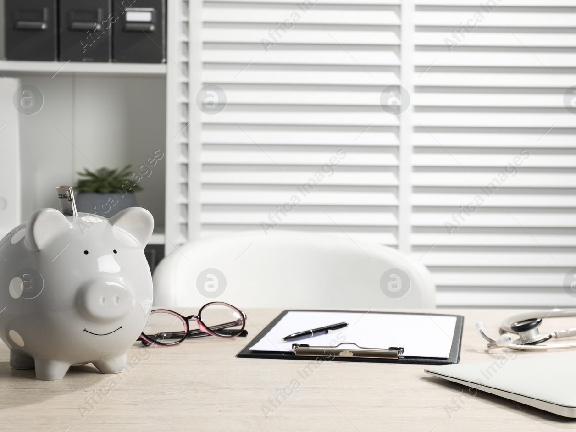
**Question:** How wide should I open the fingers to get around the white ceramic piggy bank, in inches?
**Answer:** 6.8 inches

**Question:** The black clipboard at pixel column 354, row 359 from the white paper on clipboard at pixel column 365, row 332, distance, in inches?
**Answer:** 3.8 inches

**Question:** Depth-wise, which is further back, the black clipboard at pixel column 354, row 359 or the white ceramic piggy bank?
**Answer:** the black clipboard

